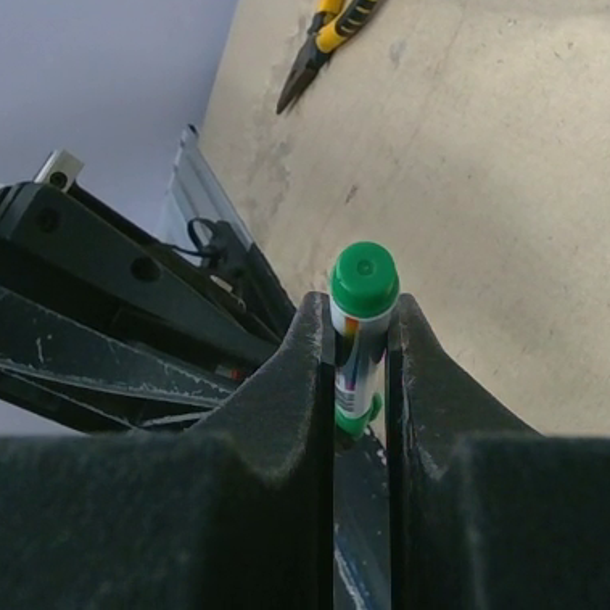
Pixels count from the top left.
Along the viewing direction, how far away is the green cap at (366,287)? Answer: around 4 inches
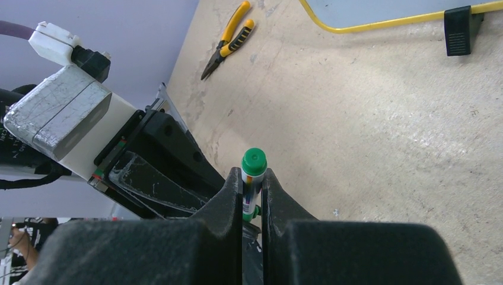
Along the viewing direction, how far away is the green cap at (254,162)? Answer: around 4 inches
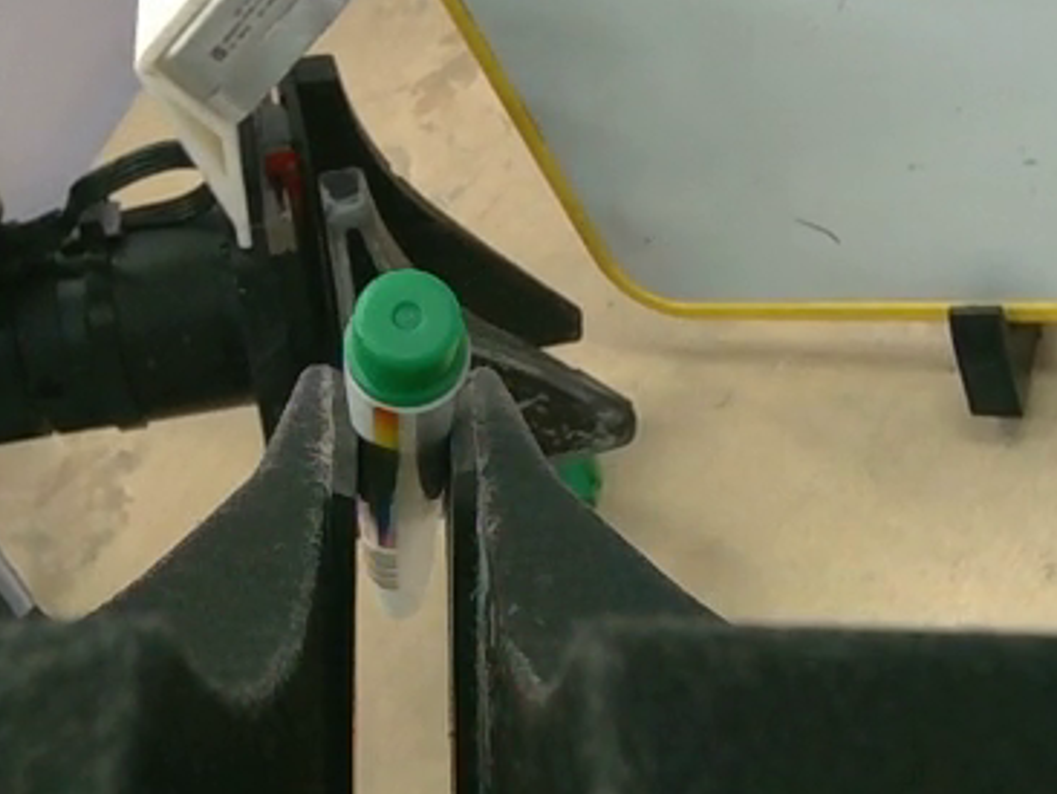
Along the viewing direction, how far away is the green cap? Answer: around 4 inches
